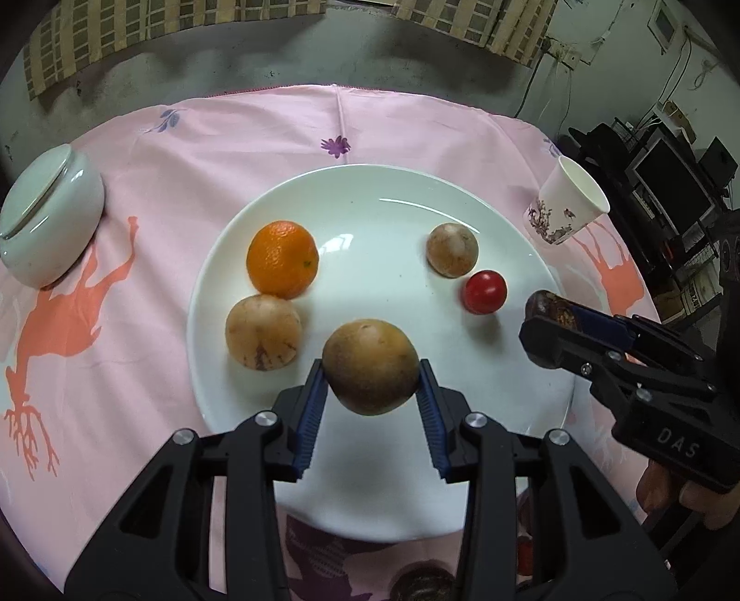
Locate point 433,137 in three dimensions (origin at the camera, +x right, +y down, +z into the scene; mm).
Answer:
(76, -189, 301)

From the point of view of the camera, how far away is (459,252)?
0.19 meters

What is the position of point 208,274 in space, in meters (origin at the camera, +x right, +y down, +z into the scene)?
(-0.093, -0.012, 0.145)

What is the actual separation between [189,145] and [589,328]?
0.37 metres

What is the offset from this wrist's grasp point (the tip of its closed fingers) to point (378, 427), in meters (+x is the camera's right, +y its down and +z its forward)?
(0.005, 0.042, 0.021)

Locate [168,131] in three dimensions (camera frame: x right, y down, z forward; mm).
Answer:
(-235, -190, 229)

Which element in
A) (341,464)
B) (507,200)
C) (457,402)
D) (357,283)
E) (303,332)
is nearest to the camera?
(457,402)

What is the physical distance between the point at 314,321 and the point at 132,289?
142 mm

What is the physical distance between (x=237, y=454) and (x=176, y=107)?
41.4 cm

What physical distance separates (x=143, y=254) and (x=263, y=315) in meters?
0.13

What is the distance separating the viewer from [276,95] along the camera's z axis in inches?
11.50

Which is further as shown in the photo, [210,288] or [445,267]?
[445,267]

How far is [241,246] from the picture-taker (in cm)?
16.5

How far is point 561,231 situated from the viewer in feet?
0.77

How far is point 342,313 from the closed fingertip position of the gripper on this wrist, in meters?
0.06

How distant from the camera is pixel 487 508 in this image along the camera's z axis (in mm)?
44

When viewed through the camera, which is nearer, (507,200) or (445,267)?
(445,267)

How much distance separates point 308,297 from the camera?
0.18 metres

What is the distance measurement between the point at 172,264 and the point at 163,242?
2.5 cm

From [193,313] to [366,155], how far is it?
0.705 feet

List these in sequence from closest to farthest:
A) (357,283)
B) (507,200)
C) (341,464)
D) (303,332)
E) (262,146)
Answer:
1. (341,464)
2. (303,332)
3. (357,283)
4. (262,146)
5. (507,200)

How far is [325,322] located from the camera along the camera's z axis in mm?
176

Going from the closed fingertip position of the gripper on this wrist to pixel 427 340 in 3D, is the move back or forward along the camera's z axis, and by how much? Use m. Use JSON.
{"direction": "forward", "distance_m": 0.054}

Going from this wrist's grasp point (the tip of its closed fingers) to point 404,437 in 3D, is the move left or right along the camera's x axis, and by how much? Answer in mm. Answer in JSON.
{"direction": "right", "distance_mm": 20}

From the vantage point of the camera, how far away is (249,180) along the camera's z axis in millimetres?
215

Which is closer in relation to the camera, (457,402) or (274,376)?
(457,402)

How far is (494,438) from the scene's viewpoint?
0.222 ft
